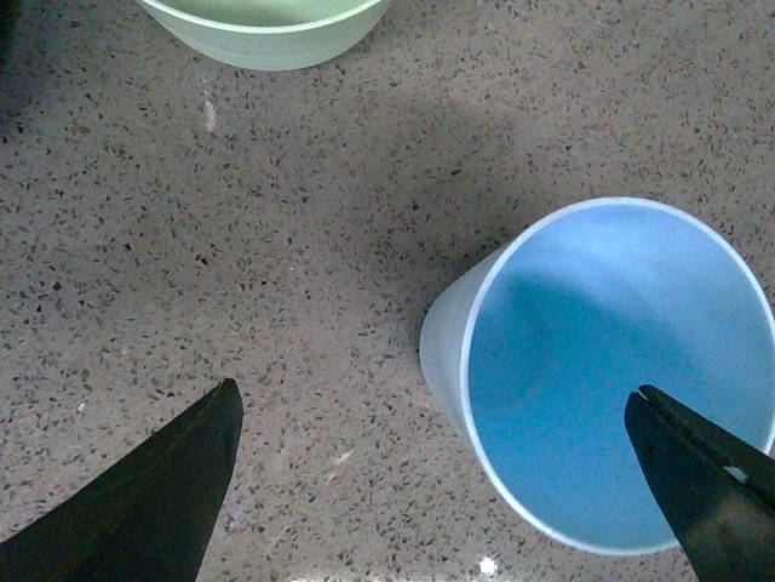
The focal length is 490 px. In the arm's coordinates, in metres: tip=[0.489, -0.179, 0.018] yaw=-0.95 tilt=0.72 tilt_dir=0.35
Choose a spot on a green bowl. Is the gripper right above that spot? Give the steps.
Green bowl: pixel (262, 35)
Spot straight below the gripper: (358, 389)
Offset right in the picture ≈ -0.040 m
Offset up in the picture ≈ 0.099 m
Picture right, in the arm's axes = (cos(yaw), sin(yaw)) = (cos(-0.95), sin(-0.95)) = (0.582, -0.813)
Picture up, in the arm's axes = (-sin(yaw), cos(yaw)) = (0.813, 0.582)
Move = offset right × picture right + offset up × picture up = -0.040 × (0.582, -0.813) + 0.099 × (0.813, 0.582) = (0.057, 0.090) m
Target = tip + move = (0.489, -0.179) + (0.057, 0.090) = (0.546, -0.089) m
Length of the move = √(0.057² + 0.090²) = 0.107 m
Lined up (within 0.02 m)? 0.107 ≥ 0.02, so no
